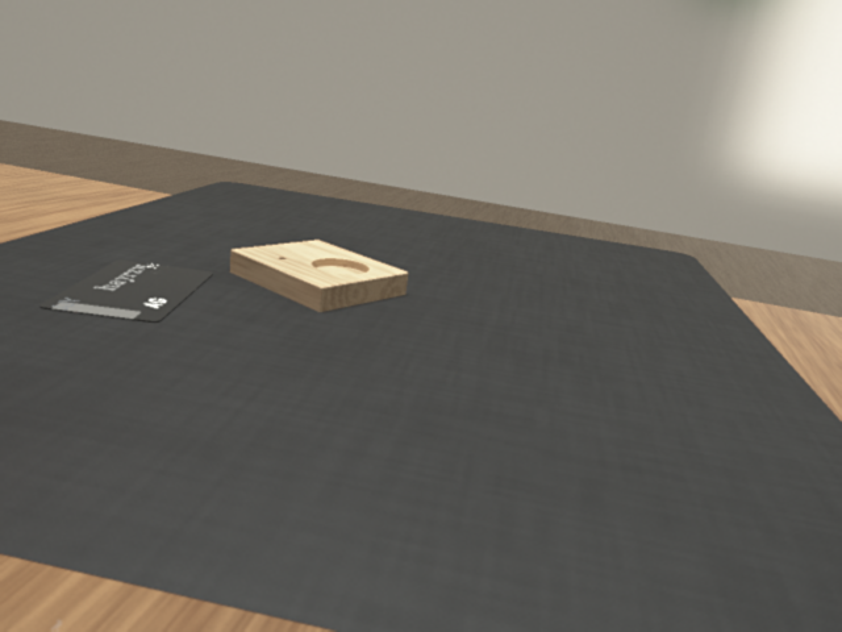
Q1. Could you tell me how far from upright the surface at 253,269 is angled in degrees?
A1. 0

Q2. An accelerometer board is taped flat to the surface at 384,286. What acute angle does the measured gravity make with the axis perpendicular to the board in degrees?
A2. 90

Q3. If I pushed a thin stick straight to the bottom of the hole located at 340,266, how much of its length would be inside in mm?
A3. 5

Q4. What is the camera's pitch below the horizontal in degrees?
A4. 18

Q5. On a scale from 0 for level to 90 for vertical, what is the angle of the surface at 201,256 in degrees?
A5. 0

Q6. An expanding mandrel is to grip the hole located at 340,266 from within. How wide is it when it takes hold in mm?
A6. 32

